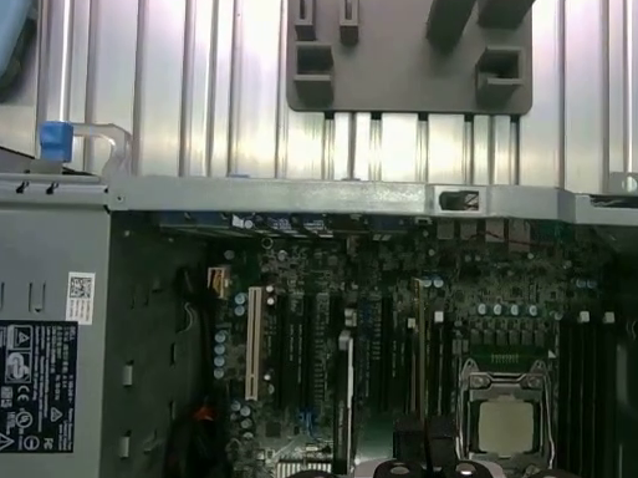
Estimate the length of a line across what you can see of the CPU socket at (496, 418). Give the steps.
Real size ≈ 7.3 cm
Opposite edges: (459, 418), (550, 418)
Size in the image = 550 − 459 = 91 px
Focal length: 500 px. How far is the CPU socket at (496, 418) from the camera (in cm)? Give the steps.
Depth = focal length × real size / size in the image = 500 × 7.3 / 91 = 40.1 cm
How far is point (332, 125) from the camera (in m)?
0.417
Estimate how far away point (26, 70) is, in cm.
40.5
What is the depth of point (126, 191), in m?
0.238
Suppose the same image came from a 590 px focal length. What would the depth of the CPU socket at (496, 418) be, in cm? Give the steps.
Depth = focal length × real size / size in the image = 590 × 7.3 / 91 = 47.3 cm
